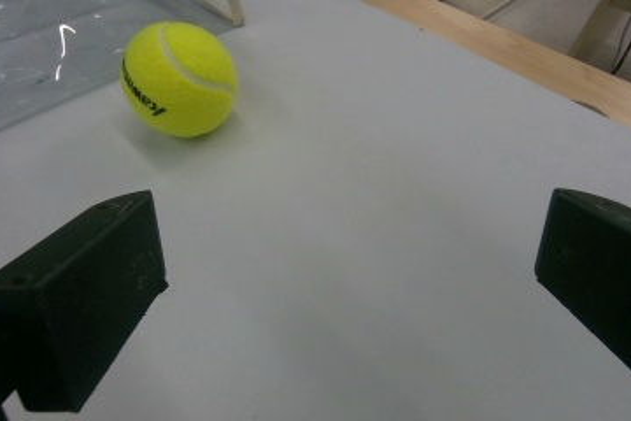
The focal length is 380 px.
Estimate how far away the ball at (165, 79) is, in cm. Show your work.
True size ≈ 6.3 cm
Edges: (121, 79), (237, 79)
Size in the image = 237 − 121 = 116 px
Distance from the camera = focal length × true size / size in the image = 380 × 6.3 / 116 = 20.6 cm
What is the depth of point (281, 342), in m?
0.175
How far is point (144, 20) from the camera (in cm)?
33.5
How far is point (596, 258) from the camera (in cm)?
7.4
